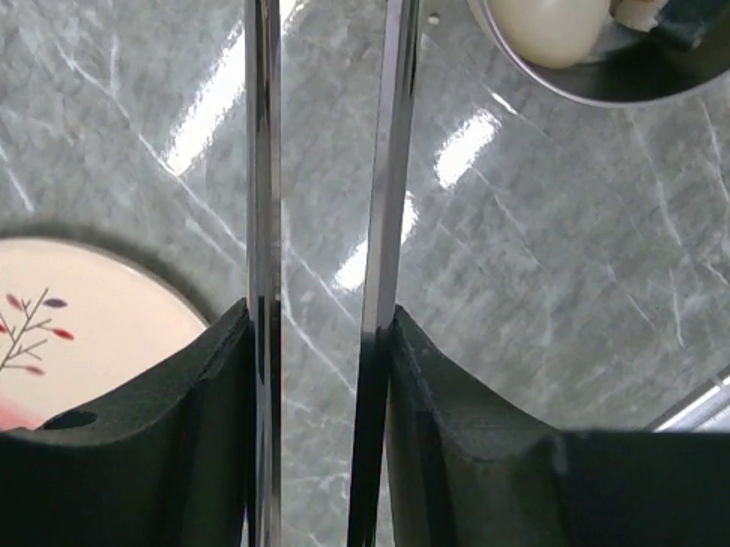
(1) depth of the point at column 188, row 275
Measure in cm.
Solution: Measured from the camera, the point at column 188, row 275 is 32.5 cm away.
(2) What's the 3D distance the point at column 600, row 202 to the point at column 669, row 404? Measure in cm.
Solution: The distance separating the point at column 600, row 202 and the point at column 669, row 404 is roughly 14.5 cm.
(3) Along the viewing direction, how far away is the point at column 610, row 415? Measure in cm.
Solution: In camera coordinates, the point at column 610, row 415 has a depth of 36.4 cm.
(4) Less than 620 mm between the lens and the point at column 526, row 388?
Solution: yes
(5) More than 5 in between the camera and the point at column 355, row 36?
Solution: yes
